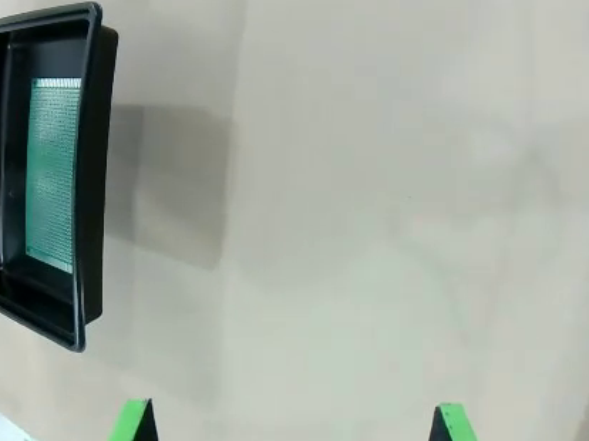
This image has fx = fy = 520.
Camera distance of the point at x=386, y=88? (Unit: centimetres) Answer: 24.6 cm.
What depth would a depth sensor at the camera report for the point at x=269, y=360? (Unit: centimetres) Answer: 30.1 cm.
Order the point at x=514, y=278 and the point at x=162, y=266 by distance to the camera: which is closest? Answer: The point at x=514, y=278.
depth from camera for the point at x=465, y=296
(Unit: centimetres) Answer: 23.9 cm.
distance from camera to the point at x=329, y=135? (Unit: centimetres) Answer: 26.4 cm.
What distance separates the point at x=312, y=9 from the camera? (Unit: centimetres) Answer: 25.9 cm.
